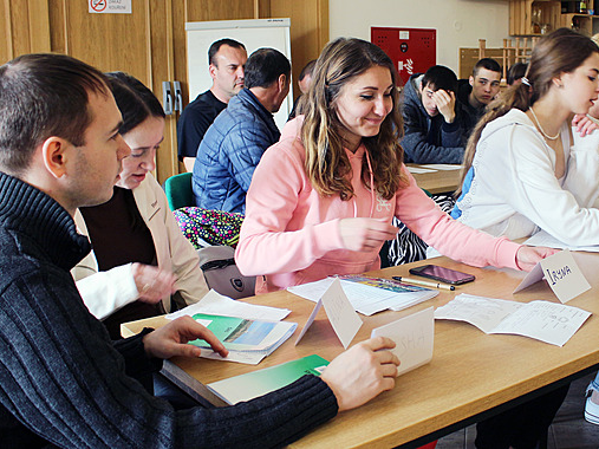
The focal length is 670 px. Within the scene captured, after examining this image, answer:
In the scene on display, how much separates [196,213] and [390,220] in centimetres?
94

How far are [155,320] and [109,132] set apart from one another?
0.64 m

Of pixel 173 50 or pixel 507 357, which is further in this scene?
pixel 173 50

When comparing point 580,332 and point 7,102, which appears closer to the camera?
point 7,102

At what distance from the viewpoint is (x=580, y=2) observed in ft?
26.0

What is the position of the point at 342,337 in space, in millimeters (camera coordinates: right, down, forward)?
(84, 223, 1319)

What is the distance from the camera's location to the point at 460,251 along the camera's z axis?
6.63 feet

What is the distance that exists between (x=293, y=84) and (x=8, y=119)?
5.57 m

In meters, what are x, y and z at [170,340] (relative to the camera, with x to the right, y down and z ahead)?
(-0.25, 0.23, 1.34)

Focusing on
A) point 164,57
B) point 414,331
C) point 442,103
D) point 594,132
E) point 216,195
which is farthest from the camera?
point 164,57

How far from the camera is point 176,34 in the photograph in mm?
5874

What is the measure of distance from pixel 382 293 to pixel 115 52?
4.55 meters

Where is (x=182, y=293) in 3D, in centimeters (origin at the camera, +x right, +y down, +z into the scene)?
(-36, 21, 209)

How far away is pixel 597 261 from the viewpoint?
2013mm

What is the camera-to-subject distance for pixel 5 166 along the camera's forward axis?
38.9 inches

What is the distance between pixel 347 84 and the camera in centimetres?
194

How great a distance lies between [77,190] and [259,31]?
16.5 ft

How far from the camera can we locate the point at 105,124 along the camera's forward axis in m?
1.03

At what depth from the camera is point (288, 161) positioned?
1929 millimetres

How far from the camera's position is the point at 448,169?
14.2 feet

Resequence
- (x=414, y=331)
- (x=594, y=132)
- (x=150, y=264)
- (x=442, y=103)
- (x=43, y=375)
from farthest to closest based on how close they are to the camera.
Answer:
(x=442, y=103) > (x=594, y=132) > (x=150, y=264) > (x=414, y=331) > (x=43, y=375)

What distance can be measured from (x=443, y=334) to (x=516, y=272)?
0.58 meters

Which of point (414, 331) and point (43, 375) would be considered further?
point (414, 331)
